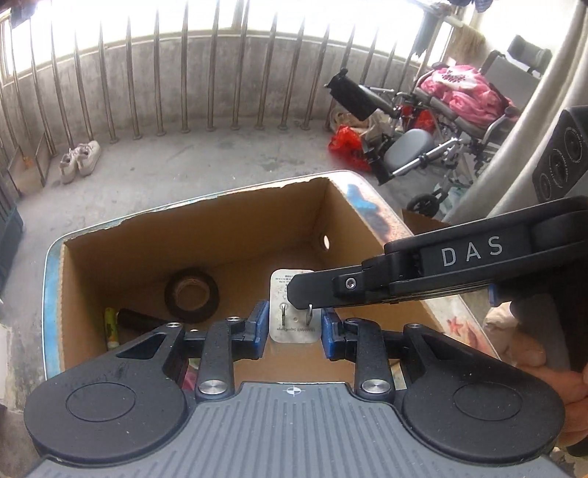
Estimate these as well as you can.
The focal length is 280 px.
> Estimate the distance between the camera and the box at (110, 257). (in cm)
Approximately 23.9 cm
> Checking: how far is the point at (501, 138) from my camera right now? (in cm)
Approximately 81.7 cm
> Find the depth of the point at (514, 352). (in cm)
Approximately 36.7 cm
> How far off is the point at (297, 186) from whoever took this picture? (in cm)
Approximately 29.1 cm
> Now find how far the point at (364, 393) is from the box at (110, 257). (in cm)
Approximately 27.5 cm
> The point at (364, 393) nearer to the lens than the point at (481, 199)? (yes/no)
Yes
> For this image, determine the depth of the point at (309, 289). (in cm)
Approximately 11.8 cm
